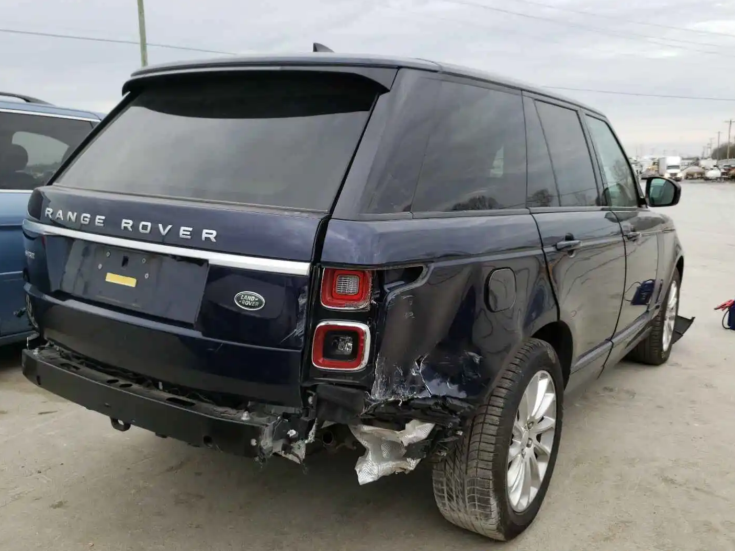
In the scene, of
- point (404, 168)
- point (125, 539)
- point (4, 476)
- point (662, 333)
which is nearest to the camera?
point (404, 168)

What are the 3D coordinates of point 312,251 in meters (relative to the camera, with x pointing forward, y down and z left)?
(2.07, -0.07, 0.17)

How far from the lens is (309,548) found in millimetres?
2735

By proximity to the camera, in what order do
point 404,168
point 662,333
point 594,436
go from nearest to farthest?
point 404,168
point 594,436
point 662,333

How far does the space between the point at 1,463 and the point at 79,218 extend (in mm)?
1638

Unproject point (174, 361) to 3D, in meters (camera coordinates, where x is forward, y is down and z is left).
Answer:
(2.29, 0.30, 0.68)

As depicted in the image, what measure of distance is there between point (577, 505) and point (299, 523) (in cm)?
135

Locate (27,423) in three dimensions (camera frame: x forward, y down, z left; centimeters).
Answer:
(390, 89, 203)

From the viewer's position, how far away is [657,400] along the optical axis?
15.2 ft

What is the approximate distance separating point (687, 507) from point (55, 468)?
10.4 feet

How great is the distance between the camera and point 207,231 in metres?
2.21

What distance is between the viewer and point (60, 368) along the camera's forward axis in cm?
262

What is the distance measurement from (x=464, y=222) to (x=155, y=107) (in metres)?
1.46

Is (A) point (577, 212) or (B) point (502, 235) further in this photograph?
(A) point (577, 212)

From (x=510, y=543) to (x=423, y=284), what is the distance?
1388mm

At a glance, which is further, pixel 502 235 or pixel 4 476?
pixel 4 476

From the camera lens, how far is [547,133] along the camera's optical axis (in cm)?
333

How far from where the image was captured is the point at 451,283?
227 cm

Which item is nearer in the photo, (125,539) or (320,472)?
(125,539)

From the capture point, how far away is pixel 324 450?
241 centimetres

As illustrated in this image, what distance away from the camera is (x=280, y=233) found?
2.11 metres

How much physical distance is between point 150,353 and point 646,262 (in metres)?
3.37

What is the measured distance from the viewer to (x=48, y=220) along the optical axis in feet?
9.01
